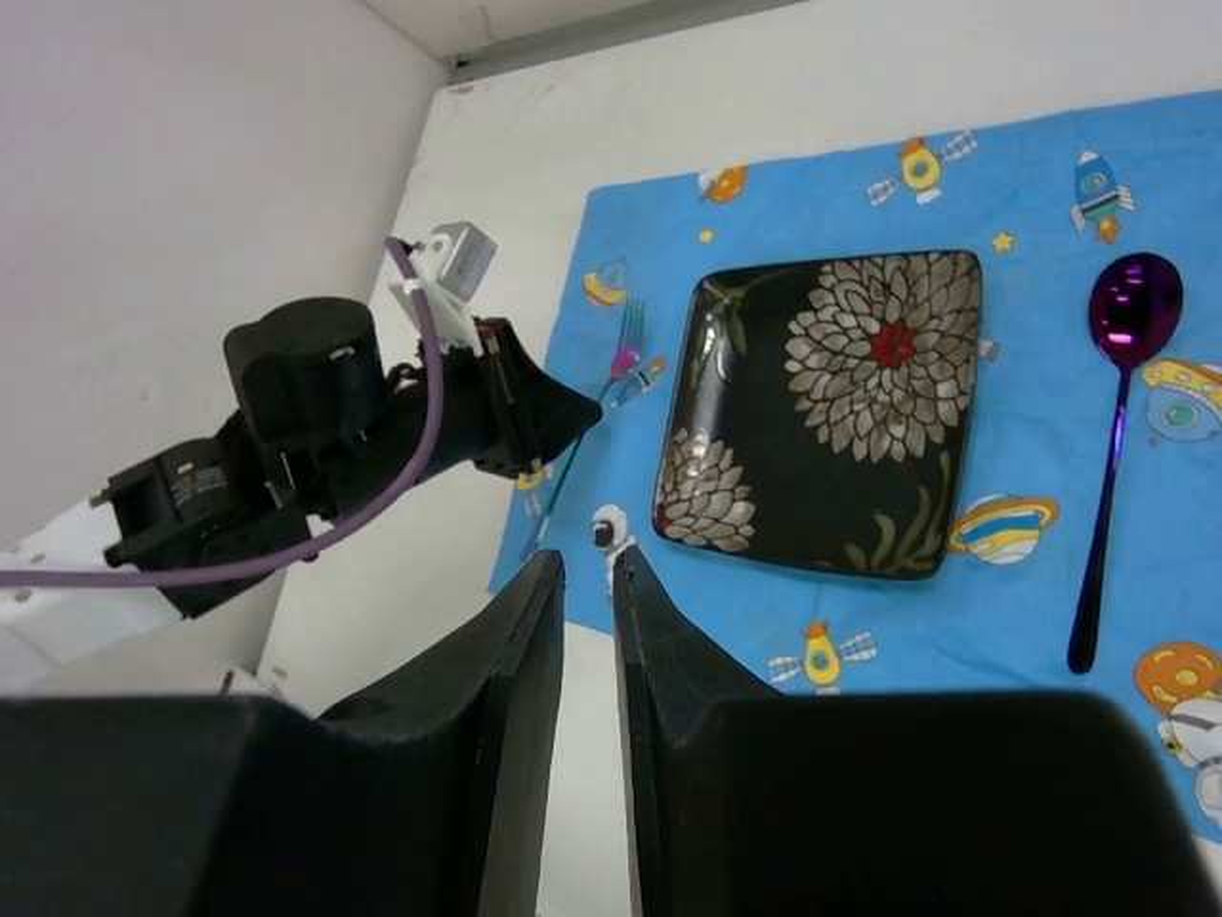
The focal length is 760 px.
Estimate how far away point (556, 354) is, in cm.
63.9
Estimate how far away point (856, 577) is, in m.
0.44
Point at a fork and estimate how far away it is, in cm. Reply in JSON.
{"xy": [631, 344], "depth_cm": 58.8}
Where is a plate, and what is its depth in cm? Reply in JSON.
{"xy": [825, 381], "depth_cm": 47.2}
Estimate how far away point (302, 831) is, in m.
0.04
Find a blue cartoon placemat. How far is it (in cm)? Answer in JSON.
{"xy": [1051, 199], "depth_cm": 41.8}
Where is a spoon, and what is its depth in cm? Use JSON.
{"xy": [1138, 291], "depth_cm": 36.3}
